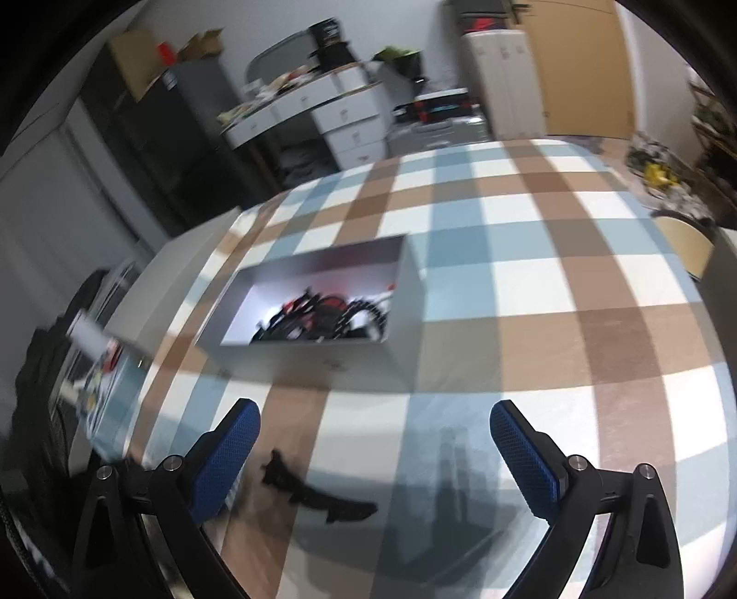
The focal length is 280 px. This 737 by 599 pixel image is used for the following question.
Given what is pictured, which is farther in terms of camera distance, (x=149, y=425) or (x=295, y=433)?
(x=149, y=425)

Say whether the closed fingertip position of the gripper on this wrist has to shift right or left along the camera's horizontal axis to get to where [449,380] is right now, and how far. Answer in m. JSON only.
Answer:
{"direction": "right", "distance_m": 0.048}

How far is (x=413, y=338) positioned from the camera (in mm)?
192

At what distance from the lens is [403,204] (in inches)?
14.07

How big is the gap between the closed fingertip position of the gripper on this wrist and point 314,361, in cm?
6.5

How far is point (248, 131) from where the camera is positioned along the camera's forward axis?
4.232 feet

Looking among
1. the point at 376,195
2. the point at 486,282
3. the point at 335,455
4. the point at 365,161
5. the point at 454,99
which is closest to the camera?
the point at 335,455

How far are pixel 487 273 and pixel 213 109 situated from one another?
204.6 cm

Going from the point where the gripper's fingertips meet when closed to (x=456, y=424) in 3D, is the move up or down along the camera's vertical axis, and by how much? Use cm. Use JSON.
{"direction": "down", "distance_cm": 2.8}

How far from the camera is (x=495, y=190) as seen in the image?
31.1cm

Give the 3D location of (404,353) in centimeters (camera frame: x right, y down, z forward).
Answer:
(1.7, 2.0, 17.3)

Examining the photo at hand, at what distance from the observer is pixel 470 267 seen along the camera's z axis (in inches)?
9.61

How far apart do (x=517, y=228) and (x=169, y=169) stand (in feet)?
7.873

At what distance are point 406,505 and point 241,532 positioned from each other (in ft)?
0.435

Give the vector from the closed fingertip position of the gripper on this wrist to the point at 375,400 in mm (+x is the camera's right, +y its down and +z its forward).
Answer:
(-2, 20, 66)

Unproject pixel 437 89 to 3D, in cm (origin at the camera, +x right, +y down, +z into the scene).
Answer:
(30.8, -117.6, 107.0)

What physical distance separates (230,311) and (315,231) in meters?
0.194

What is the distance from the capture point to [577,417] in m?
0.135

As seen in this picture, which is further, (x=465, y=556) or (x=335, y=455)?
(x=335, y=455)

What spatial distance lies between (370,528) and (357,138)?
160.3cm

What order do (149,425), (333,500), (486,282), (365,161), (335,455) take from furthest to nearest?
(365,161) → (149,425) → (486,282) → (335,455) → (333,500)

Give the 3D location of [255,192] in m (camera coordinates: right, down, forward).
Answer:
(-0.841, -0.886, 1.695)

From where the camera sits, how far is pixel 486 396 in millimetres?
168

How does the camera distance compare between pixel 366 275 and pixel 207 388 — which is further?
pixel 207 388

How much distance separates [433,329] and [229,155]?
75.39 inches

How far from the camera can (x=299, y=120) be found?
5.140 ft

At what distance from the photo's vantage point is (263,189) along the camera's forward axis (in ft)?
5.706
